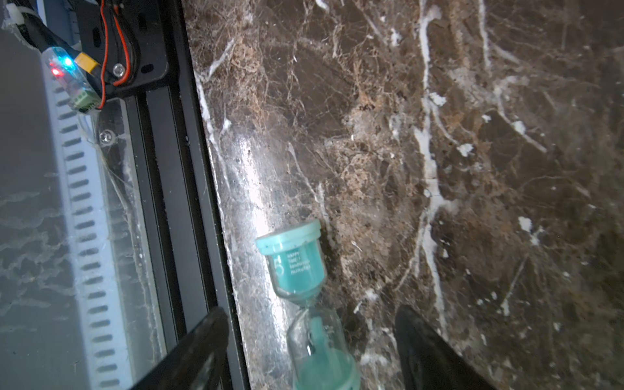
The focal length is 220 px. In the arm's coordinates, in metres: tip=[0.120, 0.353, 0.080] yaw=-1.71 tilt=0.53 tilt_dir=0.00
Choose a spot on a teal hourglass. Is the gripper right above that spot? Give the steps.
Teal hourglass: at (296, 266)
Going straight down, the gripper lands at: (317, 287)
Gap right in the picture ≈ -0.011 m
Gap up in the picture ≈ 0.013 m
Picture right, in the arm's axes = (cos(yaw), sin(yaw)) = (cos(-1.71), sin(-1.71)) = (-0.139, -0.990)
Picture up, in the arm's axes = (-sin(yaw), cos(yaw)) = (0.990, -0.139)
Move = gap right × picture right + gap up × picture up = -0.011 × (-0.139, -0.990) + 0.013 × (0.990, -0.139) = (0.014, 0.009) m
Target = tip + move = (0.120, 0.353) + (0.014, 0.009) = (0.134, 0.362) m
Distance to move = √(0.014² + 0.009²) = 0.017 m
Lined up (within 0.02 m)? 0.017 < 0.02, so yes
